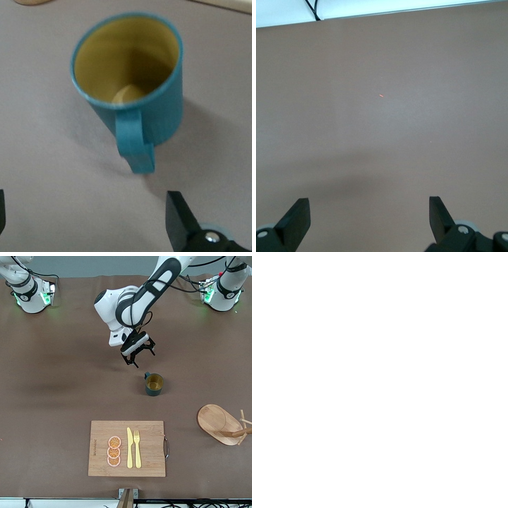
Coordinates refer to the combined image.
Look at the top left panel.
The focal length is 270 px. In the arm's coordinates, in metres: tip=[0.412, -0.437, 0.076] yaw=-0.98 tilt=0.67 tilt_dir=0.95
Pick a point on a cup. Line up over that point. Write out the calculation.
Cup: at (131, 89)
Going straight down, the gripper lands at: (117, 223)
Gap right in the image: about 0.023 m
Gap up in the image: about 0.127 m
Image right, in the arm's axes = (cos(yaw), sin(yaw)) = (cos(-0.98), sin(-0.98)) = (0.557, -0.830)
Image up, in the arm's axes = (-sin(yaw), cos(yaw)) = (0.830, 0.557)
Move = gap right * image right + gap up * image up = 0.023 * (0.557, -0.830) + 0.127 * (0.830, 0.557) = (0.118, 0.052) m
Target = tip + move = (0.412, -0.437) + (0.118, 0.052) = (0.530, -0.385) m
Length of the move = sqrt(0.118^2 + 0.052^2) = 0.129 m
Lined up before the move (within 0.02 m)? 0.129 >= 0.02, so no
